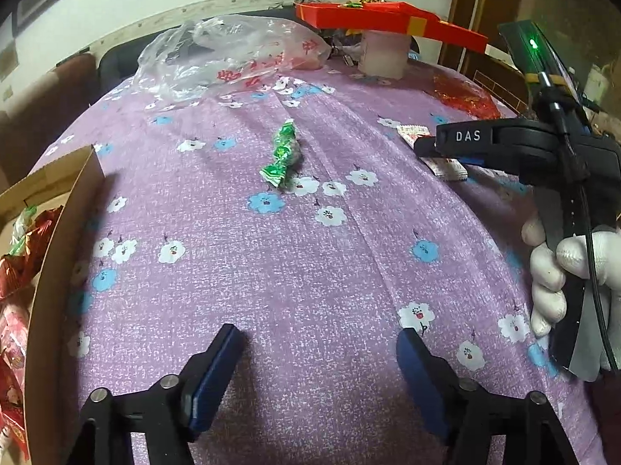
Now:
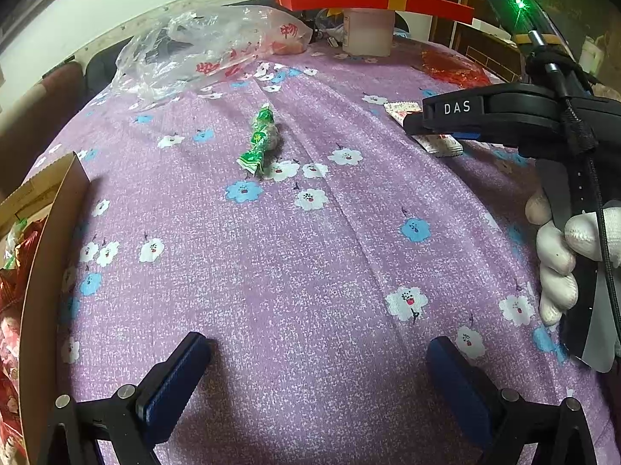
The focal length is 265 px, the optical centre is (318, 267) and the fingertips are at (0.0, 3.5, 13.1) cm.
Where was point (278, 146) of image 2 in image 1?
[298, 162]
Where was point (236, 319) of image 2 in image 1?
[258, 323]
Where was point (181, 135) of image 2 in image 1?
[202, 141]
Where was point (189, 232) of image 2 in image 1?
[212, 237]
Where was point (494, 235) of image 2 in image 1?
[496, 260]
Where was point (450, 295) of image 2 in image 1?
[455, 312]
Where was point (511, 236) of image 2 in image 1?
[510, 260]
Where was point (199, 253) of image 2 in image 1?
[221, 258]
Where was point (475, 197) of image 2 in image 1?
[480, 224]
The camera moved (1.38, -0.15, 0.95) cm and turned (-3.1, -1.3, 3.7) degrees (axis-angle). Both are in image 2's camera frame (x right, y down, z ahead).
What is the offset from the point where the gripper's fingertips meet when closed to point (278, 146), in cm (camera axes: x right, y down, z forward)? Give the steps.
In image 1: (298, 162)
Lens distortion: too large to triangulate
Depth ≈ 18.7 cm
Right of the camera ≈ -3.1 cm
Down from the camera ≈ -9.3 cm
From the fingertips = (right, down, depth) - fingertips = (-3.1, -9.3, 18.7) - (0.0, 3.5, 13.1) = (-3.1, -12.8, 5.6) cm
Would closing now pinch that exact spot? no
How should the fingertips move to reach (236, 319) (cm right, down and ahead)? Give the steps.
In image 1: (258, 323)
Lens distortion: small
With the camera's turn undone = (258, 323) rotated by (3.1, 1.3, -3.7) degrees = (268, 311)
Shift in x = 268 - 236 = 32 px
Pixels from centre = 268 - 318 = -50 px
Depth = (focal length · move right - pixels from centre · move ahead) / shift = (265 · 1.38 - (-50) · 0.95) / 32 = (365.7 - (-47.5)) / 32 = 413.2 / 32 = 12.9 cm
Right of the camera ≈ -4.2 cm
Down from the camera ≈ 2.6 cm
From the fingertips = (right, down, depth) - fingertips = (-4.2, 2.6, 12.9) - (0.0, 3.5, 13.1) = (-4.2, -0.9, -0.2) cm
Would closing now pinch that exact spot? maybe
